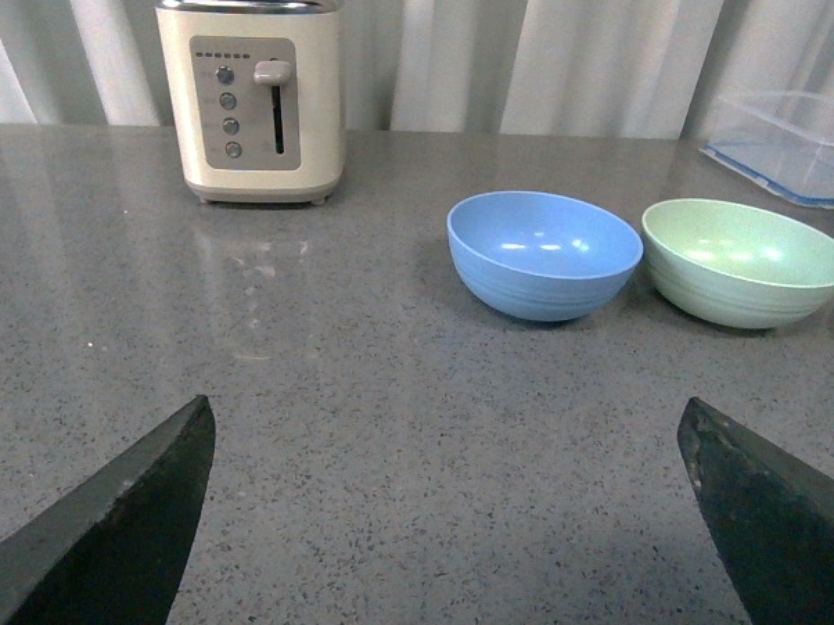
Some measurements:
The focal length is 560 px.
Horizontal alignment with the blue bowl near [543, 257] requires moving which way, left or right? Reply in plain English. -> In the photo, the blue bowl near [543, 257] is found to the right of the gripper.
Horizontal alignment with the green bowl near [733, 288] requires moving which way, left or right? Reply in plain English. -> In the photo, the green bowl near [733, 288] is found to the right of the gripper.
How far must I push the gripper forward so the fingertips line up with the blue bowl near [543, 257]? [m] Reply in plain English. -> Counting only the direction the gripper points, the blue bowl near [543, 257] is ahead of the jaw tips by 0.318 meters.
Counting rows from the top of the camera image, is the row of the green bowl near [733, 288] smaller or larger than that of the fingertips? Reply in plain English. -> The row number is smaller for the green bowl near [733, 288].
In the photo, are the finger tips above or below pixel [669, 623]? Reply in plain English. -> In the photo, the finger tips are above pixel [669, 623].
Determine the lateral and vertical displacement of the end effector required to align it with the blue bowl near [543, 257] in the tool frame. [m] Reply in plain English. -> The alignment correction needed for the blue bowl near [543, 257] in the gripper's frame is 0.113 meters right and 0.119 meters down.
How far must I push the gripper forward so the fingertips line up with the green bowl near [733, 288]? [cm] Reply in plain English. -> Ignoring sideways offset, the green bowl near [733, 288] is ahead of the fingertips along the gripper's axis by 22.5 centimeters.
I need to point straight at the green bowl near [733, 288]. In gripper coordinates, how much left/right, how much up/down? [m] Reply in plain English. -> The in-plane displacement from the gripper axis to the green bowl near [733, 288] amounts to 0.208 meters right and 0.097 meters down.
